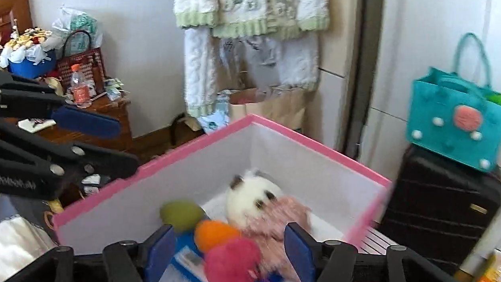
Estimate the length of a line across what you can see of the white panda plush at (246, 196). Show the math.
Real size ≈ 6.4 cm
Opposite edges: (225, 215), (267, 178)
Size in the image = √((267 − 225)² + (215 − 178)²) = 56 px
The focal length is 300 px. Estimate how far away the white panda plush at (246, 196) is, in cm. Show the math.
Distance from the camera = focal length × real size / size in the image = 300 × 6.4 / 56 = 34.3 cm
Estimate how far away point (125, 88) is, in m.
1.428
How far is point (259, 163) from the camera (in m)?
0.425
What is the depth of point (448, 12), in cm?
61.6
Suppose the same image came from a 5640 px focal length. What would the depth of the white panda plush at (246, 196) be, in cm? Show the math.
Distance from the camera = focal length × real size / size in the image = 5640 × 6.4 / 56 = 644.6 cm
